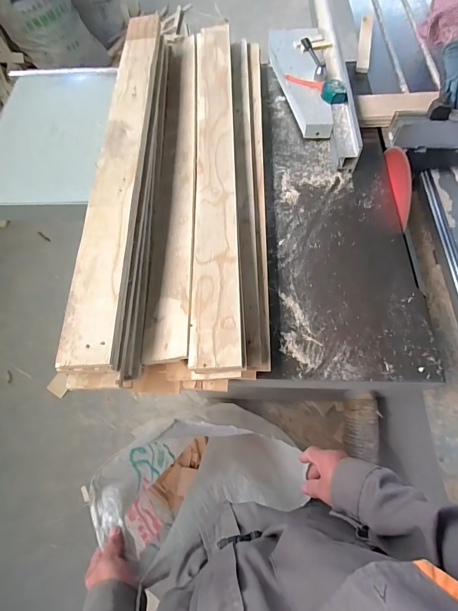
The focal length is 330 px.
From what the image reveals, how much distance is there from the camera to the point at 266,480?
743 mm

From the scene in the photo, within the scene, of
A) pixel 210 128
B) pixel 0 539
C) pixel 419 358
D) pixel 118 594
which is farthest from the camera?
pixel 0 539

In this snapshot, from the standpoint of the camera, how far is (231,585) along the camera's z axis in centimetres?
30.1

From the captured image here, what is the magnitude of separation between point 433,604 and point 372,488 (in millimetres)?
269

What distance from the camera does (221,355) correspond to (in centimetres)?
55.6

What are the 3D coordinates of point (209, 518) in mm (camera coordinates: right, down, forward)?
(-30, 323, 495)

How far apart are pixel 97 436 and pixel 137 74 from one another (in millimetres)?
1271

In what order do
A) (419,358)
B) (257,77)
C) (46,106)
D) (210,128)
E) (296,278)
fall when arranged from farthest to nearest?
(46,106), (257,77), (210,128), (296,278), (419,358)

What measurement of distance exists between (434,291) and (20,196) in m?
1.16

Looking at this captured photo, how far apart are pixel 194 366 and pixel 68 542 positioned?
1.28 metres

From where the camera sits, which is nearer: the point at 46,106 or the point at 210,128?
the point at 210,128

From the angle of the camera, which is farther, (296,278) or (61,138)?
(61,138)

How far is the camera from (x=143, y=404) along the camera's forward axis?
1.38 meters

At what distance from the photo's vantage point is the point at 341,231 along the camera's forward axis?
30.69 inches

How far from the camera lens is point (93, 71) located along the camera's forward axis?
1264 millimetres

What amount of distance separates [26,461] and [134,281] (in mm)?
1234

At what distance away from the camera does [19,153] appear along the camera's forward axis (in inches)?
40.25

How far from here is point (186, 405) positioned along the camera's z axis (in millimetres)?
1374

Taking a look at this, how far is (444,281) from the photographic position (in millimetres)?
884

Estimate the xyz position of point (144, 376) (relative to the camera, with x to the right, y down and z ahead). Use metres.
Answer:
(-0.162, 0.136, 0.626)

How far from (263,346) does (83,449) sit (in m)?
1.08

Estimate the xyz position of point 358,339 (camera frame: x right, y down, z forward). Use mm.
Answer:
(263, 69, 661)

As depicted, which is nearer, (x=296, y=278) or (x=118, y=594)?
(x=118, y=594)
